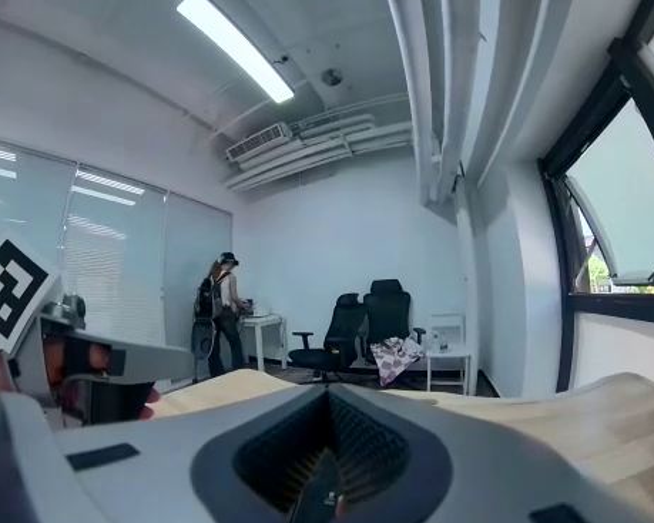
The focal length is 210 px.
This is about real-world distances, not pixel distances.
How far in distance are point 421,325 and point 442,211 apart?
133.5cm

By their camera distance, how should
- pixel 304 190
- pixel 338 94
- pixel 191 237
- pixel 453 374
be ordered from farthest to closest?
1. pixel 304 190
2. pixel 191 237
3. pixel 338 94
4. pixel 453 374

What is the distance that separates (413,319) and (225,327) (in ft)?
7.198

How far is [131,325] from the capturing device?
5.914 ft

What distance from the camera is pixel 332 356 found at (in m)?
1.976

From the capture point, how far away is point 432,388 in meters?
1.841

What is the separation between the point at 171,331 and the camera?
87.22 inches

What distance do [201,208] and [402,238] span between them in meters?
2.773

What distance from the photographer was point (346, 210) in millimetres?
2807

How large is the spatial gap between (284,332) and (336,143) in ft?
8.417

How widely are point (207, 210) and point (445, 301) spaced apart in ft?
11.110

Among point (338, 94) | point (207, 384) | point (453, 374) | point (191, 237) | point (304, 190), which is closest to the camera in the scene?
point (207, 384)

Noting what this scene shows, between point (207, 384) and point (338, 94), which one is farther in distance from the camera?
point (338, 94)

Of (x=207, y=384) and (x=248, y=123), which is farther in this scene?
(x=248, y=123)

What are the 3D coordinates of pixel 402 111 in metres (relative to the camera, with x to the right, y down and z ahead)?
(0.896, -1.812, 2.263)

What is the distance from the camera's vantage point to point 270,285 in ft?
10.182

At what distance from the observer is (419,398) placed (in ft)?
1.580

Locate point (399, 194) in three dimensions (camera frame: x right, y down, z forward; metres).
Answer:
(0.892, -0.836, 2.552)

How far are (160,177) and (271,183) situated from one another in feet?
5.520

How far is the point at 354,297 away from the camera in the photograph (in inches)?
92.61

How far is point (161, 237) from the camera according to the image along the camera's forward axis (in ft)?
7.454

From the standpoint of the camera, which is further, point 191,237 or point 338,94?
point 191,237

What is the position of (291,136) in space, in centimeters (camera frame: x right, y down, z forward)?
(-44.7, -159.4, 253.8)
